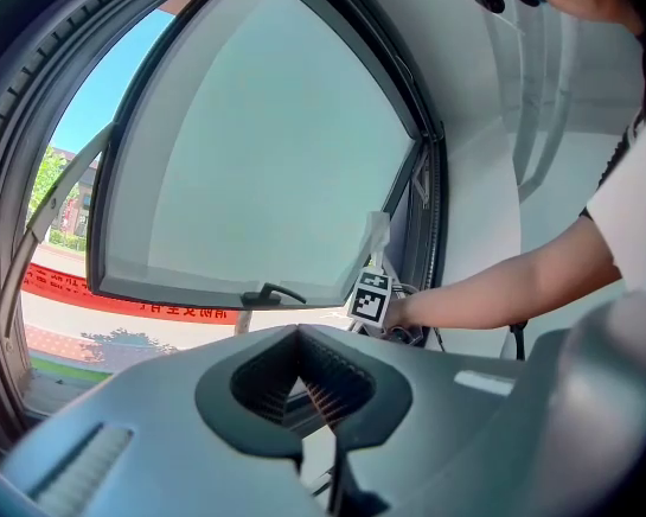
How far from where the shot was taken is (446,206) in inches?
22.70

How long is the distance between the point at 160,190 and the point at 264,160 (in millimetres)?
215

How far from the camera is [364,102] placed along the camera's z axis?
415mm

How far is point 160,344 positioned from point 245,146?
4452 mm

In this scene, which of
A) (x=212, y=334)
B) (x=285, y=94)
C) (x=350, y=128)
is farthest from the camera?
(x=212, y=334)

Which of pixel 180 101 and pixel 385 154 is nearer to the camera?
pixel 180 101

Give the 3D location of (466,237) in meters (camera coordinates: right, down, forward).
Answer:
(0.486, -0.058, 0.531)

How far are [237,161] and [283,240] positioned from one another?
8.82 inches

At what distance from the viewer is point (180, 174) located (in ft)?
0.781

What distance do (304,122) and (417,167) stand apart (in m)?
0.505

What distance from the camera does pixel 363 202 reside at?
59.6 centimetres

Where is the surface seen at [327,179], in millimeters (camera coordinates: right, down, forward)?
(16, -214, 460)

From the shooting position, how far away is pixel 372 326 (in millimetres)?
317

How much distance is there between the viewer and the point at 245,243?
39.1cm

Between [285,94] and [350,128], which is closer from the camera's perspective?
[285,94]

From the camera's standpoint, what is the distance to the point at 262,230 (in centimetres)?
40.3

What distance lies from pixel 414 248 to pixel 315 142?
1.587ft

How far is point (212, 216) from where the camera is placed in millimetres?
313

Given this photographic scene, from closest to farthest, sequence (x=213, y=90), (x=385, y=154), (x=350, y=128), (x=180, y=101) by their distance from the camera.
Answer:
(x=180, y=101)
(x=213, y=90)
(x=350, y=128)
(x=385, y=154)

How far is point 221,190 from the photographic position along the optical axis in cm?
30.1

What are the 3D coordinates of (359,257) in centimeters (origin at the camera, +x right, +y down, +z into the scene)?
(14.3, -0.1, 69.9)

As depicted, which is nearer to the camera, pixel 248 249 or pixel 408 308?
pixel 408 308

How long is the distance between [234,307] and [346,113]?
594mm
